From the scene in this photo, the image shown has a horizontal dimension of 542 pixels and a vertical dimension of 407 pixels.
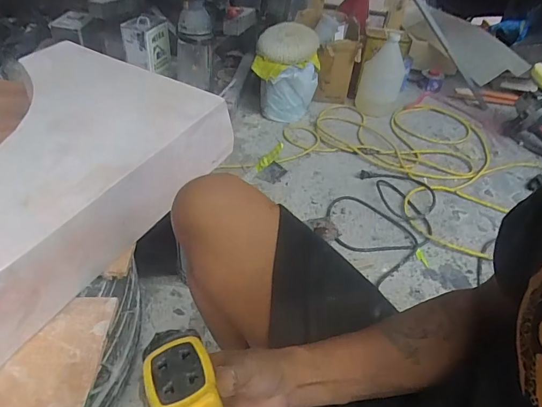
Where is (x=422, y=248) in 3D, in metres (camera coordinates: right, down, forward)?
(0.402, 0.119, 1.044)

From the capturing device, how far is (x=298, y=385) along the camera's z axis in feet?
1.181

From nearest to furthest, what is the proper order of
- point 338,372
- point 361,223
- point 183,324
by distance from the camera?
1. point 338,372
2. point 183,324
3. point 361,223

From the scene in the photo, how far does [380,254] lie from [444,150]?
0.600 meters

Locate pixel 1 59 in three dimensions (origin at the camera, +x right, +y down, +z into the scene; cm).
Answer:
(-93.4, -49.8, 136.5)

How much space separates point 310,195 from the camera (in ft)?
3.797

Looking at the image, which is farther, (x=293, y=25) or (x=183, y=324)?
(x=293, y=25)

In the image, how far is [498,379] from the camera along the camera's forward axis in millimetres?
337

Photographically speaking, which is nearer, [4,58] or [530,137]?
[4,58]

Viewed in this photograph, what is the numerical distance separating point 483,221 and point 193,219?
3.277 ft

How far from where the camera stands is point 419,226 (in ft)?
3.604

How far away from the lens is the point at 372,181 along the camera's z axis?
1.233m

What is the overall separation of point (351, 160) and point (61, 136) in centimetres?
93.9

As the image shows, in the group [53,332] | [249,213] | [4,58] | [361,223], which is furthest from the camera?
[4,58]

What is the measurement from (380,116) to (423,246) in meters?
0.660

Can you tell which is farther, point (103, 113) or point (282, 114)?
point (282, 114)

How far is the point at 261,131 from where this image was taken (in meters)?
1.383

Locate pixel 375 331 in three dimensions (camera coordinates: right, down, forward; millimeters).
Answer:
(106, 129, 399)

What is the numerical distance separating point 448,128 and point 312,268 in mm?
1313

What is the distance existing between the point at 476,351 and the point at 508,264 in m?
0.787

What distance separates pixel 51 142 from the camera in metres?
0.550

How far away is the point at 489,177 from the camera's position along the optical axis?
50.57 inches

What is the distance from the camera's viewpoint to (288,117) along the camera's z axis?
1448 millimetres
